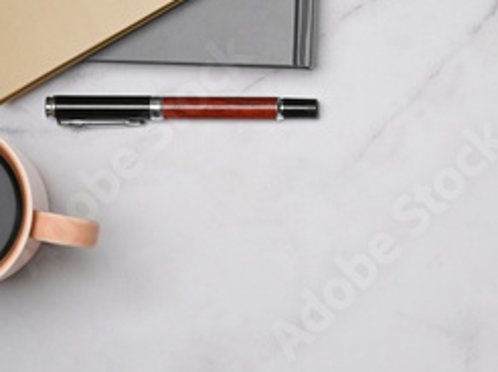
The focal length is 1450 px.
(1) If you measured straight from the pen cap at pixel (98, 108) to the pen clip at pixel (102, 124) with a ruler, what would you get in centimeters?
Solution: The segment joining the pen cap at pixel (98, 108) and the pen clip at pixel (102, 124) has a length of 1.0 centimeters.
(2) The red pen barrel at pixel (219, 108) to the pen at pixel (171, 110), how far in centimeters?
Solution: The red pen barrel at pixel (219, 108) and the pen at pixel (171, 110) sit about 2.4 centimeters from each other.
(3) Let me know the depth of the pen. Give it in centimeters.
Solution: From where the picture was taken, the pen is about 72.6 centimeters away.
(4) How far does the camera sit from the red pen barrel in centimeters?
Solution: Measured from the camera, the red pen barrel is 72.7 centimeters away.
(5) What's the camera's distance to the pen clip in centimeters?
Solution: The depth of the pen clip is 73.0 centimeters.
(6) What's the depth of the pen cap at pixel (98, 108) in this frame in centimeters?
Solution: The distance between the camera and the pen cap at pixel (98, 108) comes out to 72.3 centimeters.
(7) Distance from camera to the surface at (377, 132): does it exceed 100 centimeters? (yes/no)
Solution: no
